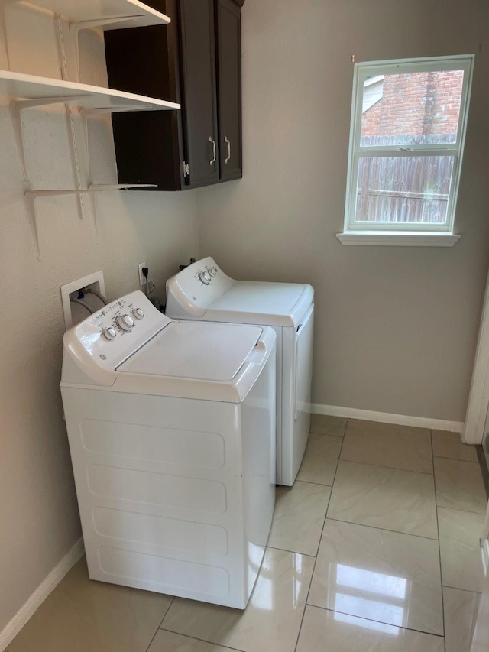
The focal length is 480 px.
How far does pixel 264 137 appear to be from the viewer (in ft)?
8.41

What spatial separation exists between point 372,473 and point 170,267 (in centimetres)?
148

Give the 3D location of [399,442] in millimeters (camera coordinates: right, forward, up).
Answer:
(861, 2670, -650)

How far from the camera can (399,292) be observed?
8.54ft

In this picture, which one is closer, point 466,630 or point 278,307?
point 466,630

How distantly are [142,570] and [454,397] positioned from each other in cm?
189

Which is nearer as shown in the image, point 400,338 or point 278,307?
point 278,307

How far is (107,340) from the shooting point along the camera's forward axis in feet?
5.43

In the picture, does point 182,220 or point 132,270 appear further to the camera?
point 182,220

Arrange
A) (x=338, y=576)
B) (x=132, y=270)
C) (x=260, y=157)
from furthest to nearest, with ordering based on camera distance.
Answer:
(x=260, y=157), (x=132, y=270), (x=338, y=576)

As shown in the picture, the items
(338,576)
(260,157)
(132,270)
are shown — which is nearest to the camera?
(338,576)

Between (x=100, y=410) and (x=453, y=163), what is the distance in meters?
2.06

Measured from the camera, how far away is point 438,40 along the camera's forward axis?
2197mm

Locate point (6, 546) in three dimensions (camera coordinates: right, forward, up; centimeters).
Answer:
(-78, 157, -72)

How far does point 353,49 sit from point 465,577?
237 centimetres

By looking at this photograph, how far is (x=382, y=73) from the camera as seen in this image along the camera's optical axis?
2396mm

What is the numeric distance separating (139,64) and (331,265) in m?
1.39

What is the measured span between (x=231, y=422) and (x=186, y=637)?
788 mm

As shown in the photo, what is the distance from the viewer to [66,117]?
1.69 metres

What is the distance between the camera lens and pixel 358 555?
6.38ft

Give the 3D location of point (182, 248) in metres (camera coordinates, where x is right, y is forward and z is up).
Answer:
(-0.34, 2.64, 0.42)

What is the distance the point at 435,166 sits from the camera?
8.05ft

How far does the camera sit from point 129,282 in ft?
7.09
